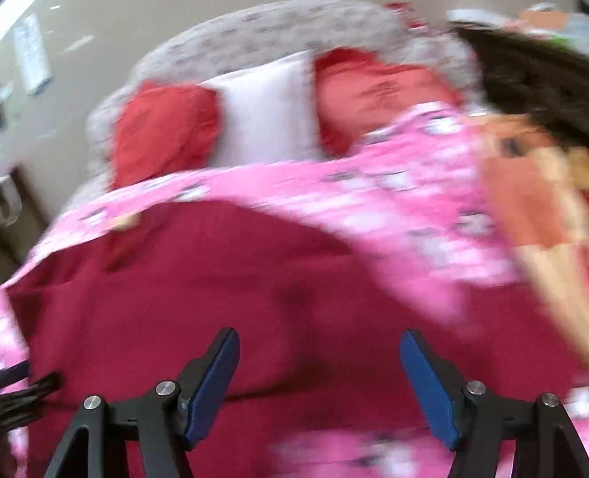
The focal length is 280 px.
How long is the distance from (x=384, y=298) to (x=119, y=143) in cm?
79.0

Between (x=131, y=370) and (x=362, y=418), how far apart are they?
0.161m

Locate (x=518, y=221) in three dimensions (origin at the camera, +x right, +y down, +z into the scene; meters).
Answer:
(0.210, -0.022, 0.197)

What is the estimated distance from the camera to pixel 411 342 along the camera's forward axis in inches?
3.69

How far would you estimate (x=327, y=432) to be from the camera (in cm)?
14.2

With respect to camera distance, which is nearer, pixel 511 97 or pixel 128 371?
pixel 128 371

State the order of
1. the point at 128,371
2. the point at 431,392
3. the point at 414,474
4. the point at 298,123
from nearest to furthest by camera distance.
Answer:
the point at 431,392 → the point at 414,474 → the point at 128,371 → the point at 298,123

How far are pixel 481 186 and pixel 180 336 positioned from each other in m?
0.326

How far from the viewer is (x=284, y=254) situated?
19.8 centimetres

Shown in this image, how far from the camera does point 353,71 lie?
2.087 ft

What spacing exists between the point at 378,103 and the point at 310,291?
0.581 m

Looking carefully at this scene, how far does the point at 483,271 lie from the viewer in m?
0.234

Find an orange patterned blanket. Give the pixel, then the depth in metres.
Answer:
(551,213), 0.180 metres

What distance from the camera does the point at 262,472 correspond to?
0.118m

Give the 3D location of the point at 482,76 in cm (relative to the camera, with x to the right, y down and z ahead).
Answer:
(70.5, -66.0, 74.8)

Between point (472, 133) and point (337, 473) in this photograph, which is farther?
point (472, 133)

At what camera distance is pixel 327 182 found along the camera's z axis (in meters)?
0.278

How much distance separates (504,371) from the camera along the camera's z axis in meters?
0.121
